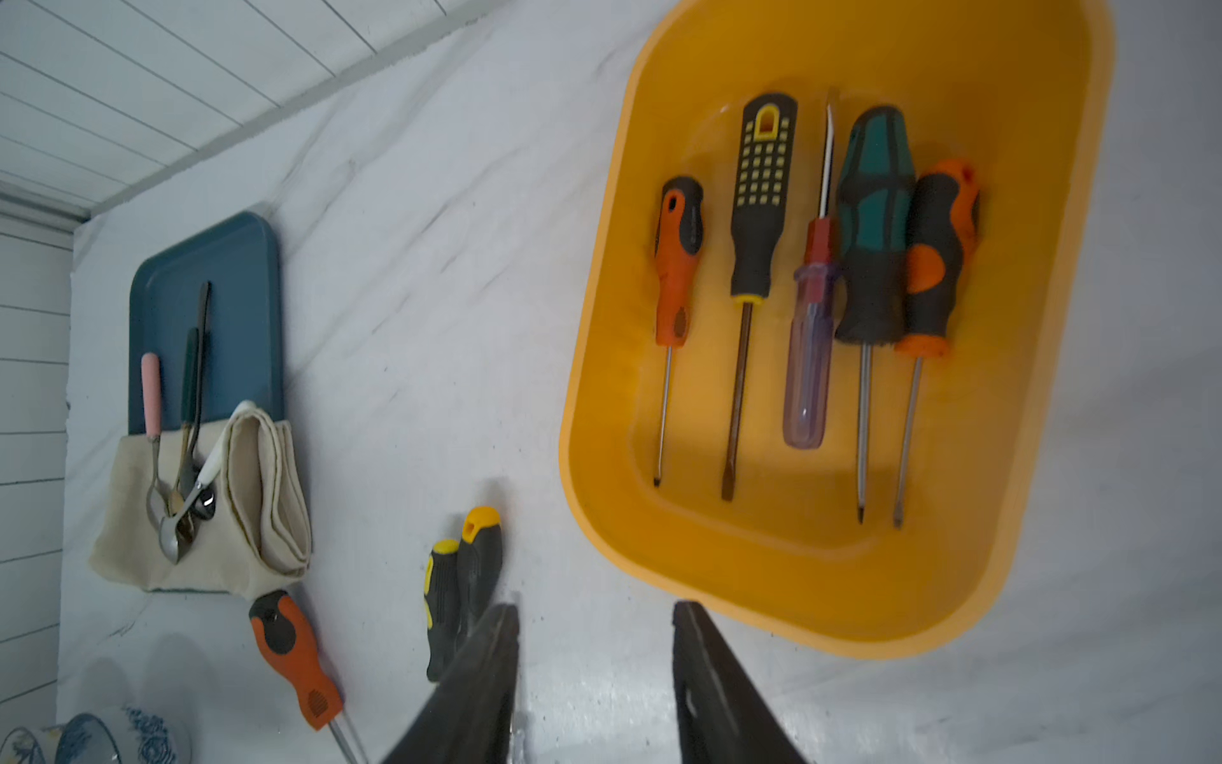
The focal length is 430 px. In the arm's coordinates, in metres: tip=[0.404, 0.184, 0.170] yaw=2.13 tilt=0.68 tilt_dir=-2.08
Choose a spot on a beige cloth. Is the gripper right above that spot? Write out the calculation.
Beige cloth: pixel (248, 555)
Going straight down, the gripper lands at: (696, 517)
Offset right in the picture ≈ -0.318 m
Offset up in the picture ≈ -0.043 m
Picture right, in the arm's axes = (cos(yaw), sin(yaw)) = (cos(2.13), sin(2.13)) = (-0.531, 0.848)
Picture up, in the arm's axes = (-sin(yaw), cos(yaw)) = (-0.848, -0.531)
Move = offset right × picture right + offset up × picture up = -0.318 × (-0.531, 0.848) + (-0.043) × (-0.848, -0.531) = (0.205, -0.247) m
Goal = tip + move = (0.404, 0.184) + (0.205, -0.247) = (0.609, -0.063) m
Distance to move = √(0.205² + (-0.247)²) = 0.321 m
Lined up (within 0.02 m)? 0.321 ≥ 0.02, so no
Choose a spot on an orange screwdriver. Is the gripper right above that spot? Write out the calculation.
Orange screwdriver: pixel (681, 226)
Going straight down, the gripper lands at: (696, 517)
Offset right in the picture ≈ 0.000 m
Offset up in the picture ≈ 0.141 m
Picture right, in the arm's axes = (cos(yaw), sin(yaw)) = (cos(2.13), sin(2.13)) = (-0.531, 0.848)
Picture up, in the arm's axes = (-sin(yaw), cos(yaw)) = (-0.848, -0.531)
Move = offset right × picture right + offset up × picture up = 0.000 × (-0.531, 0.848) + 0.141 × (-0.848, -0.531) = (-0.120, -0.075) m
Goal = tip + move = (0.404, 0.184) + (-0.120, -0.075) = (0.284, 0.109) m
Distance to move = √((-0.120)² + (-0.075)²) = 0.142 m
Lined up (within 0.02 m)? 0.142 ≥ 0.02, so no
